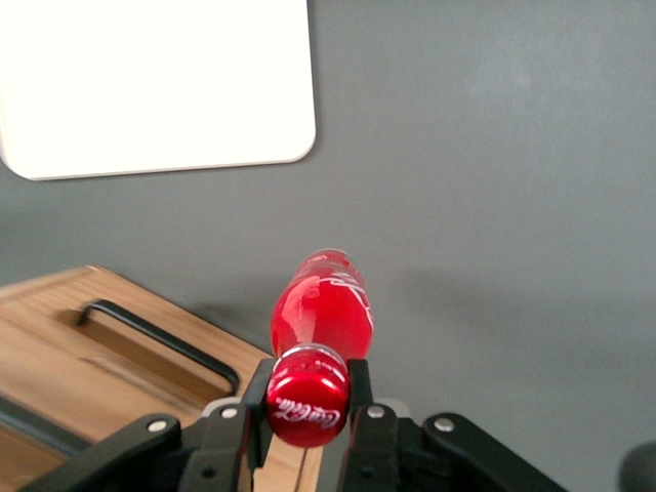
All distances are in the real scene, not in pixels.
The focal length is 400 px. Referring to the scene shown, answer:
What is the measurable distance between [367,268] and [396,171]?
0.388 feet

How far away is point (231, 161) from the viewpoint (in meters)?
0.46

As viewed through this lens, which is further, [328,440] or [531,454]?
[531,454]

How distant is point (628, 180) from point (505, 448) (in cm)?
47.0

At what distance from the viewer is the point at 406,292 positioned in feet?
1.57

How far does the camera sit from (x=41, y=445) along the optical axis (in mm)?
238

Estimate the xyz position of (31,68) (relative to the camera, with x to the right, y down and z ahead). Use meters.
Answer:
(-0.346, -0.205, 0.450)

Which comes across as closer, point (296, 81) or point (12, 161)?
point (296, 81)

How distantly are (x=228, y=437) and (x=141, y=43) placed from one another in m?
0.48

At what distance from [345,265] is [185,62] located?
332 millimetres

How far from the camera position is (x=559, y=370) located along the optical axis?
1.595 ft

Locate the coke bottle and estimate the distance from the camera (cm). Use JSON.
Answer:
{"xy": [320, 309], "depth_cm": 19.6}

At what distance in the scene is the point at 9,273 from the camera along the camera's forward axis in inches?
19.66

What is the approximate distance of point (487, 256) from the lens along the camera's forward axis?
46.6cm

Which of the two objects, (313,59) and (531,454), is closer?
(313,59)

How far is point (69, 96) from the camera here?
0.45 m

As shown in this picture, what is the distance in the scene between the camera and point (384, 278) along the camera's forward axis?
47.8 cm

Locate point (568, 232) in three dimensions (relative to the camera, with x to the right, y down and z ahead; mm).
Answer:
(273, -17, 455)
